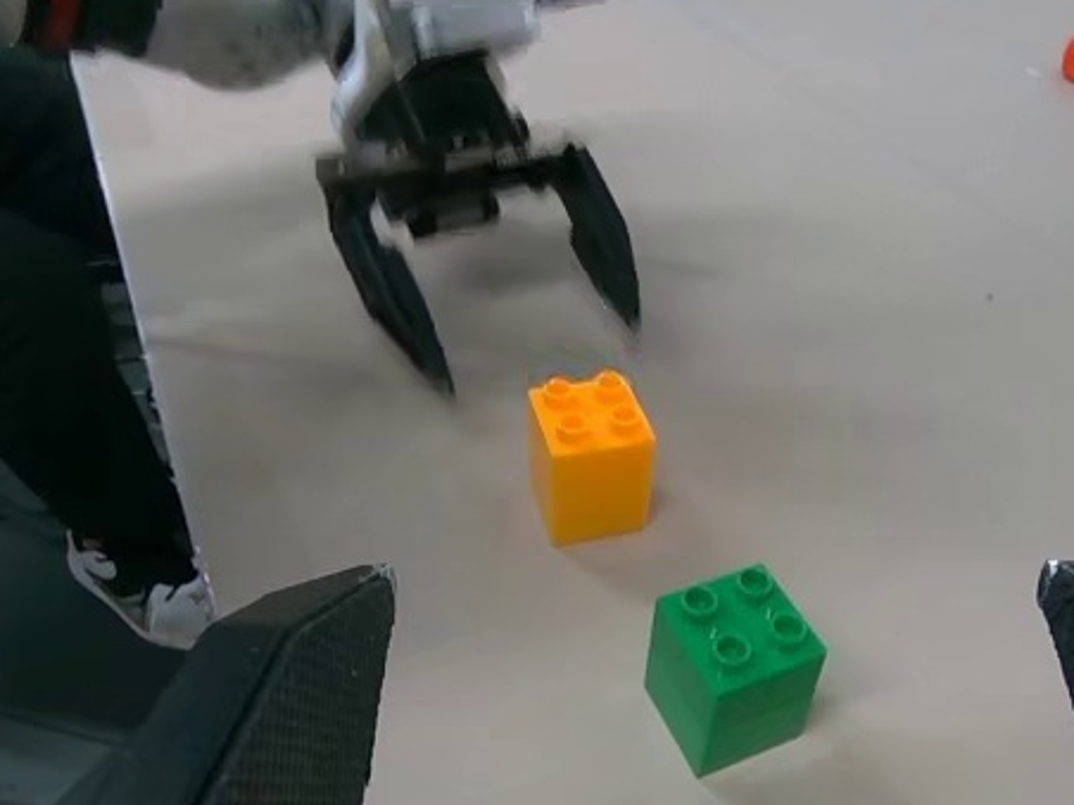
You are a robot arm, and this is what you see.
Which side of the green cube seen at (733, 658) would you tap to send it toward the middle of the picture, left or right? Right
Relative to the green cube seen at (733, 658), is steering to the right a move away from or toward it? Toward
